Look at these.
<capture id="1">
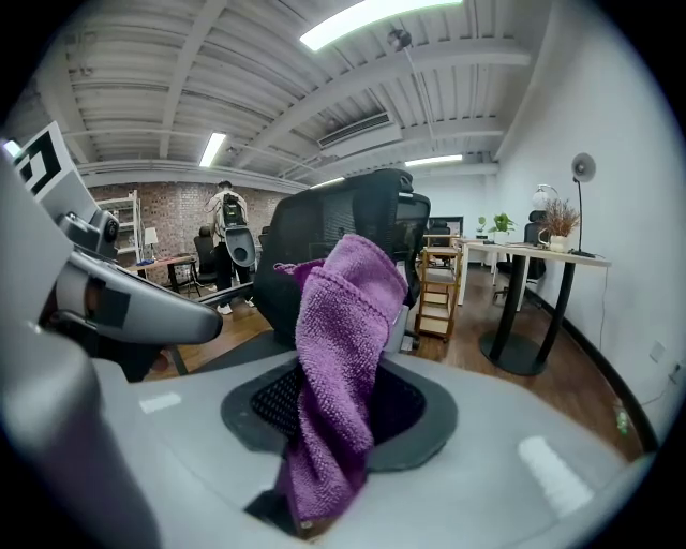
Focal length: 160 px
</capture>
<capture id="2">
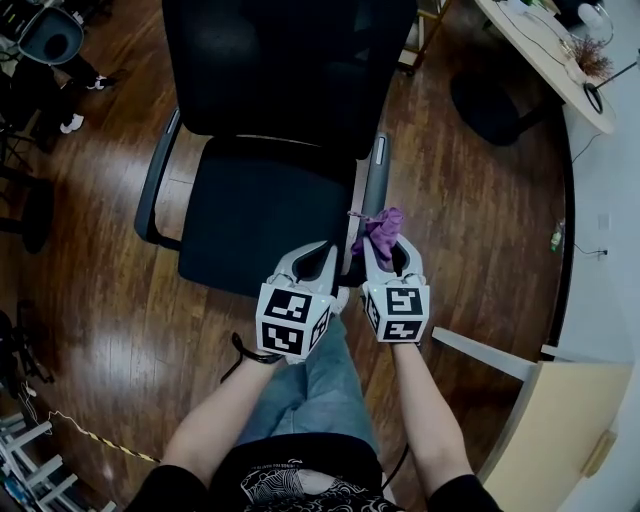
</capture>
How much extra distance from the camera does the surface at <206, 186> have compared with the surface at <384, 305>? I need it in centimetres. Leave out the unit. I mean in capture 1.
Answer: 278.5
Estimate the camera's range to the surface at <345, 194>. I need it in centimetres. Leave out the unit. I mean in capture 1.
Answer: 43.3
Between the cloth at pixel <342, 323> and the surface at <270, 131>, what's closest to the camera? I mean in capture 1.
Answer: cloth at pixel <342, 323>
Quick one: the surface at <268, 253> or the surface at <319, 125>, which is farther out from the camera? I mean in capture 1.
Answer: surface at <319, 125>
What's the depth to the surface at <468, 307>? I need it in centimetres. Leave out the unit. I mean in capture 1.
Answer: 154.7
